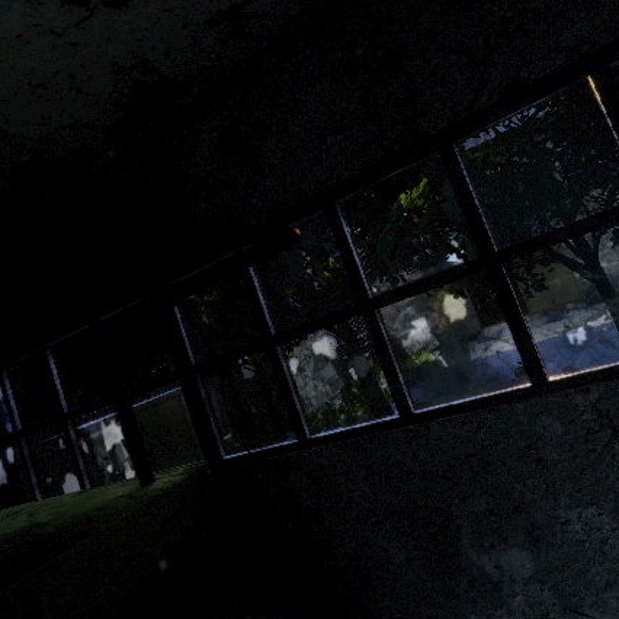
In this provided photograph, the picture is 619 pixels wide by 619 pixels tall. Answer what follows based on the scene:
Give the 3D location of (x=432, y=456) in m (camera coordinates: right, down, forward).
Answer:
(1.19, 1.38, 4.52)

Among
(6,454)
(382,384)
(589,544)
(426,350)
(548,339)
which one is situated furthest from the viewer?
(426,350)

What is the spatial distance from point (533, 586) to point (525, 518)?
23.9 inches

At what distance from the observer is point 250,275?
17.6ft

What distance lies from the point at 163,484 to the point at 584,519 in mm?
3595

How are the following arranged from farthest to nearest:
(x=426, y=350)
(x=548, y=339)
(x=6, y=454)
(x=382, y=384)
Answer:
(x=426, y=350) > (x=382, y=384) > (x=548, y=339) > (x=6, y=454)

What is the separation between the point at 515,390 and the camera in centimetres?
406

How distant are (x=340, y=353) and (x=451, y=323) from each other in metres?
11.0

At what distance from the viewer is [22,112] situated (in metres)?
4.84

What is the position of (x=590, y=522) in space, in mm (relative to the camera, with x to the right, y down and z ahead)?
(2356, 1747, 3890)

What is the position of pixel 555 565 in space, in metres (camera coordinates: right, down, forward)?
(2.14, 2.18, 4.10)

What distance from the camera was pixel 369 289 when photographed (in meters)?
4.70

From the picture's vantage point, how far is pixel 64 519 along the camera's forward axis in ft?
14.9

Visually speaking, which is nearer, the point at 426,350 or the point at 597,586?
the point at 597,586

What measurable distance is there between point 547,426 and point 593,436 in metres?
0.35

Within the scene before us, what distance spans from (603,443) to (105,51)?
5.58m

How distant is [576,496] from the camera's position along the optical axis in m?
3.91

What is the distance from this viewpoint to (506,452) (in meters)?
4.15

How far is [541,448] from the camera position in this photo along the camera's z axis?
13.1 ft

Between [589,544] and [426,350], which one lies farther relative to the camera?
[426,350]

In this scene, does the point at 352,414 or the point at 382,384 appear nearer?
the point at 352,414

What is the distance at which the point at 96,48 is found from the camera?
4222 mm

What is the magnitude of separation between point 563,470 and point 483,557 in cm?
117
